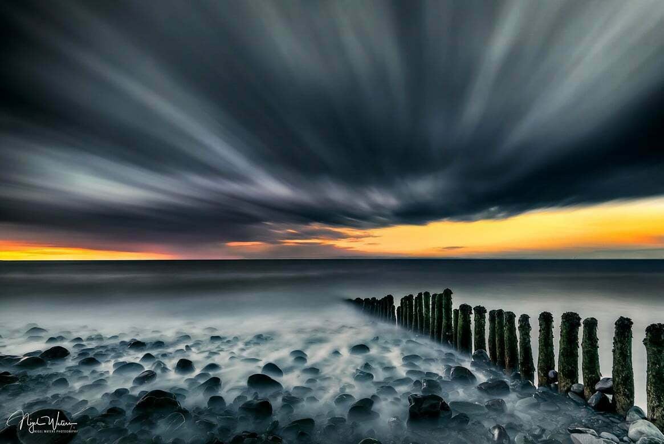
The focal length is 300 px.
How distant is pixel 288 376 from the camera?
249 inches

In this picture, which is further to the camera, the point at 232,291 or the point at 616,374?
the point at 232,291

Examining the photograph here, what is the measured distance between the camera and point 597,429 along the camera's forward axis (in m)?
4.07

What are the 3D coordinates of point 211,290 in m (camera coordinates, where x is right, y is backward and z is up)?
(-11.37, -28.19, -6.41)

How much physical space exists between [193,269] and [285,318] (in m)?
68.2

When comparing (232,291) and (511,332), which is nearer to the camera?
(511,332)

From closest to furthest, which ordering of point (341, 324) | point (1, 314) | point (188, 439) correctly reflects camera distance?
point (188, 439)
point (341, 324)
point (1, 314)

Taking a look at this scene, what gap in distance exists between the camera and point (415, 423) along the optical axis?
4305 mm

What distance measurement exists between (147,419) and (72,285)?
132 feet

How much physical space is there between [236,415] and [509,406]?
4308 millimetres

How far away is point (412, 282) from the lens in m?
35.8

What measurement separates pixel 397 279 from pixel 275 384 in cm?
3659

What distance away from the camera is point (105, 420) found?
429 centimetres

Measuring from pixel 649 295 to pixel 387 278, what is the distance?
25468mm

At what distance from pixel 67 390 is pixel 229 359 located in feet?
9.86

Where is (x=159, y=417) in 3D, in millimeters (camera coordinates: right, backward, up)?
(-2540, -4406, -2871)

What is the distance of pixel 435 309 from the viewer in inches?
342

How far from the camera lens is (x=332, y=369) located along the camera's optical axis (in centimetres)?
665

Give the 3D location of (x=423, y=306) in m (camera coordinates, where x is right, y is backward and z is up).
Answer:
(3.04, -9.92, -2.78)

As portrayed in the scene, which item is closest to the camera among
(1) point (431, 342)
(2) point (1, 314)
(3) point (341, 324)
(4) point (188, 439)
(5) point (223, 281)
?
(4) point (188, 439)

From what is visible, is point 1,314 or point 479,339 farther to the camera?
point 1,314

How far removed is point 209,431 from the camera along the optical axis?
13.6 ft

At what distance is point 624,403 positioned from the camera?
428 cm
